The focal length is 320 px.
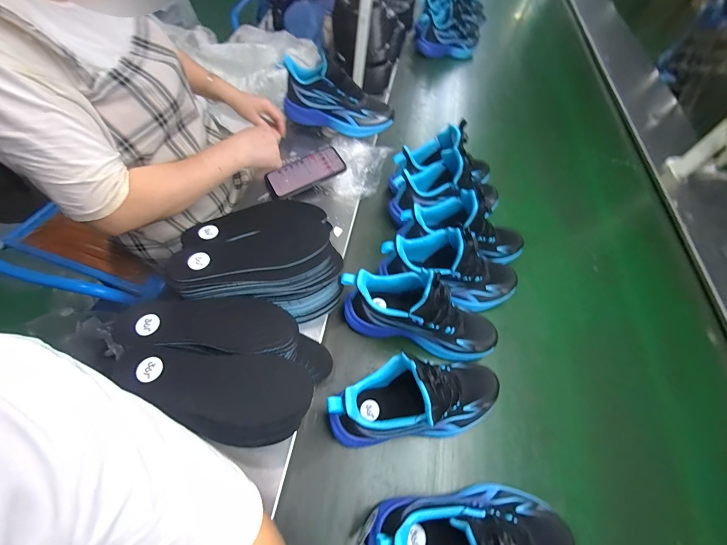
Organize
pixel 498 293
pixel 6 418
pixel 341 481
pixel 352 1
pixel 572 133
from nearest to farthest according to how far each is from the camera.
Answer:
1. pixel 6 418
2. pixel 341 481
3. pixel 498 293
4. pixel 352 1
5. pixel 572 133

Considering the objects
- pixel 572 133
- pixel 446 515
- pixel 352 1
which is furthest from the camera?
pixel 572 133

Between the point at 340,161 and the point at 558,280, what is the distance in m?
0.54

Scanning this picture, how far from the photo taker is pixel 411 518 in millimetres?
348

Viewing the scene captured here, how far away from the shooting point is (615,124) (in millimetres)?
1047

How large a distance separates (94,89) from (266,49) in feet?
2.42

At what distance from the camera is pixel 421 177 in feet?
2.13

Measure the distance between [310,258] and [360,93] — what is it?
463mm

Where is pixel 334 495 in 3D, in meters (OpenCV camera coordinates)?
(-0.040, 0.304, 0.430)

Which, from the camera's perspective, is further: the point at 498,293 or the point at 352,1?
the point at 352,1

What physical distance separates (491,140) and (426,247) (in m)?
0.55

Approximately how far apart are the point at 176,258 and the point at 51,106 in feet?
0.67

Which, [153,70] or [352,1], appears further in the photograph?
[352,1]

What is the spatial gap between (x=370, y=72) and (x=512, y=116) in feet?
1.57

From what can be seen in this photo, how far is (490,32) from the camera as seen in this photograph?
130.8cm

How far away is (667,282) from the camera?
689 mm

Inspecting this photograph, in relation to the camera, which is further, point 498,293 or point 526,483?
point 498,293

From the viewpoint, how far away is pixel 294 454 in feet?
1.43

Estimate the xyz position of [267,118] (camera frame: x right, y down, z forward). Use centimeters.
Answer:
(-20.8, -33.3, 68.4)

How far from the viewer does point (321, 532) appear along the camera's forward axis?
0.41 meters

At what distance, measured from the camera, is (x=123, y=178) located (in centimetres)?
40.0

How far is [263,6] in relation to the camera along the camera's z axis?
1.16 m

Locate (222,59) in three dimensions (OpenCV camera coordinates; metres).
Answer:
(-0.426, -0.643, 0.951)
